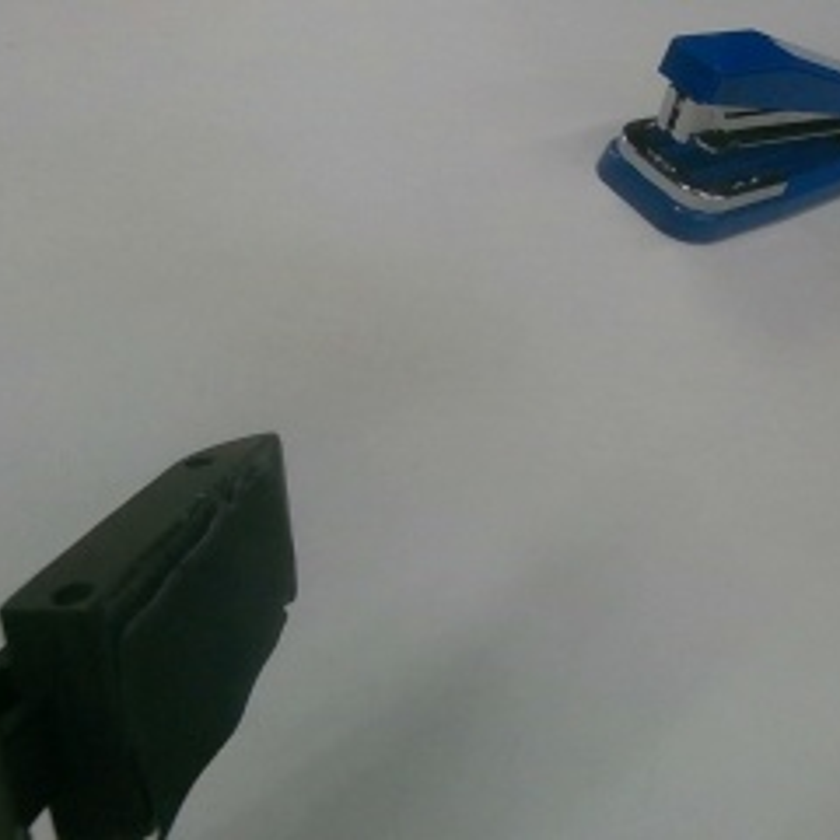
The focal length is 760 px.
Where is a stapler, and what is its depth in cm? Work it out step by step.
Pixel: (757, 145)
Opposite edges: (699, 240), (811, 54)
Size in the image = √((811 − 699)² + (240 − 54)²) = 217 px
Physical size ≈ 7.7 cm
Distance from the camera = focal length × physical size ÷ size in the image = 760 × 7.7 ÷ 217 = 27.0 cm
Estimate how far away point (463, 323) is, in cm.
21.4
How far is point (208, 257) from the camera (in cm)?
21.1
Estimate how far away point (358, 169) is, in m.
0.253
